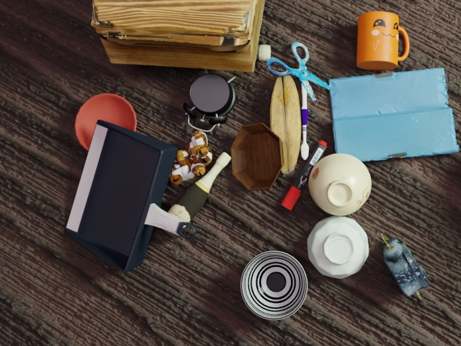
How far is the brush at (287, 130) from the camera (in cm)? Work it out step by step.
Opposite edges: (285, 76), (285, 174)
True span across the line of sight ≈ 18.9 cm
Apparent span = 174 - 76 = 98 px
Focal length ≈ 610 px
Depth = focal length * true span / apparent span = 610 * 18.9 / 98 = 117.6 cm
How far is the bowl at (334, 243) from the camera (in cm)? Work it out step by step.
Opposite edges: (337, 216), (337, 278)
True span across the line of sight ≈ 11.5 cm
Apparent span = 278 - 216 = 62 px
Depth = focal length * true span / apparent span = 610 * 11.5 / 62 = 113.1 cm
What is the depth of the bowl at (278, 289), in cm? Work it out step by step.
Opposite edges: (273, 250), (273, 320)
True span across the line of sight ≈ 12.7 cm
Apparent span = 320 - 250 = 70 px
Depth = focal length * true span / apparent span = 610 * 12.7 / 70 = 110.7 cm
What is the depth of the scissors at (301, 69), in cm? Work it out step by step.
Opposite edges: (296, 41), (326, 89)
True span across the line of sight ≈ 10.9 cm
Apparent span = sqrt((326 - 296)^2 + (89 - 41)^2) = 57 px
Depth = focal length * true span / apparent span = 610 * 10.9 / 57 = 116.6 cm
